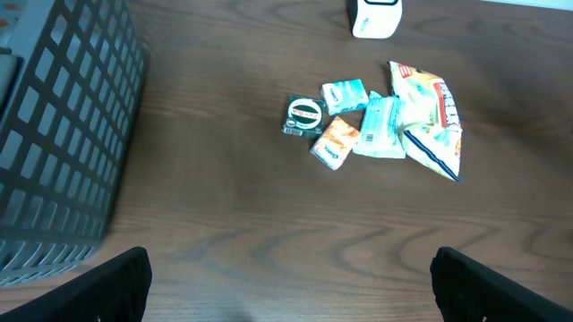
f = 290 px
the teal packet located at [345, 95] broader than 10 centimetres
no

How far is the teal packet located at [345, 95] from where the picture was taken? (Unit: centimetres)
49.5 centimetres

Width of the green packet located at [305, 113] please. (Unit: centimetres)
5.9 centimetres

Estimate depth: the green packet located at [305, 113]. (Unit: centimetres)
48.2 centimetres

